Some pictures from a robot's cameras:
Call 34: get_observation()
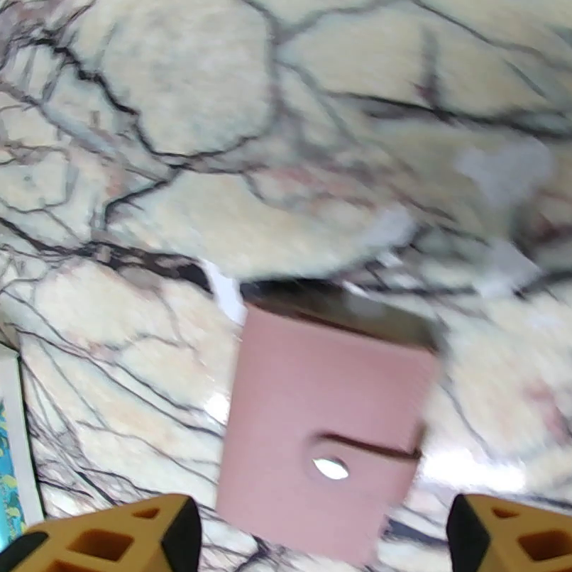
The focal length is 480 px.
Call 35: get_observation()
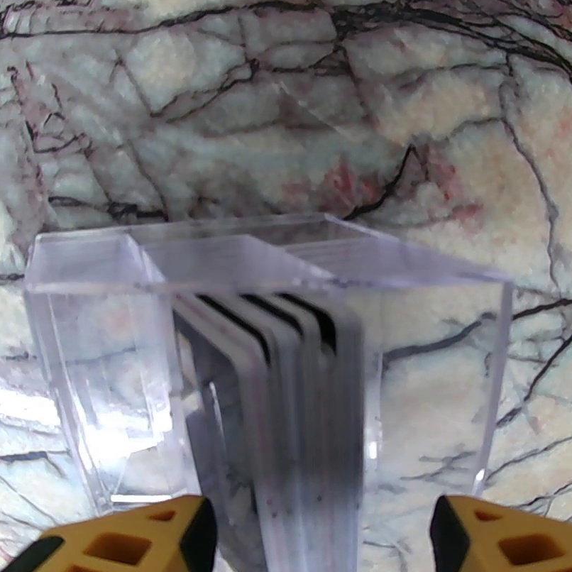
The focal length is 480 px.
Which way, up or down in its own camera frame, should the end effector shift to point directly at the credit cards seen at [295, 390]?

up

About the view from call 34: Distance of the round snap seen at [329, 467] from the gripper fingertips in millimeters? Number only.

88

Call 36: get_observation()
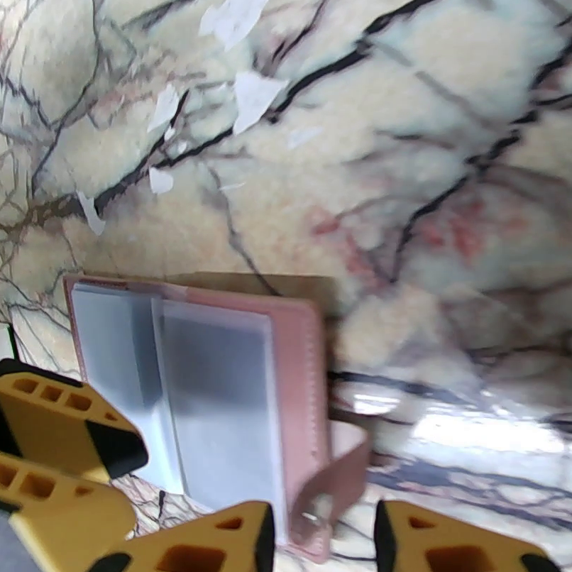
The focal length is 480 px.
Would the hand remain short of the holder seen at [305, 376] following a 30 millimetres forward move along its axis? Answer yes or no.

yes

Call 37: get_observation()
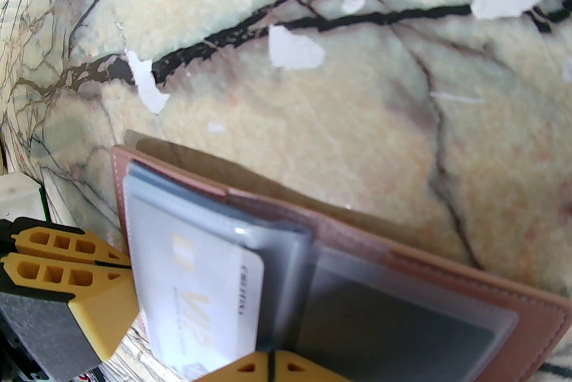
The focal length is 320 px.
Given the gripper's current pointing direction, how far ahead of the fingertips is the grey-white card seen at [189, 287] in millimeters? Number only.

12

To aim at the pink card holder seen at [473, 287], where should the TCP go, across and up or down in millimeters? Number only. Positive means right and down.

(45, -35)

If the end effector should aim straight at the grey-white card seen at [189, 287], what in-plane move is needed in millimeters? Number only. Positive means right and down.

(-29, -11)

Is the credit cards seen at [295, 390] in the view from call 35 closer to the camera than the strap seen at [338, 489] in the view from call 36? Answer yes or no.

yes

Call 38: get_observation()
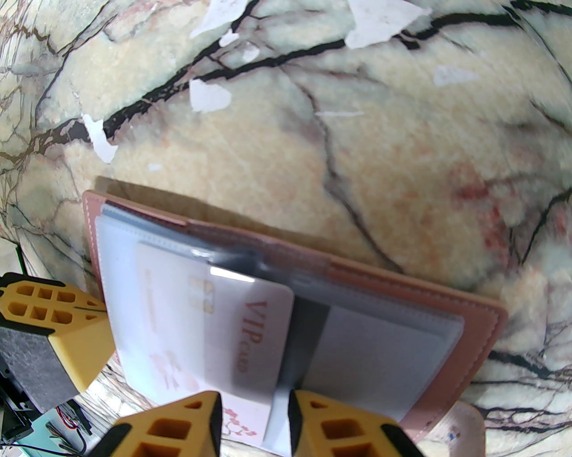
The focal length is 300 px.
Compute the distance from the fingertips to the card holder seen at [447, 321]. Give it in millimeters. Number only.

60

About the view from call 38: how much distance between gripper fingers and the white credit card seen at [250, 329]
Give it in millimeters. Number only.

21

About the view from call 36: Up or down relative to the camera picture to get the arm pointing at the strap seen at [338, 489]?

down

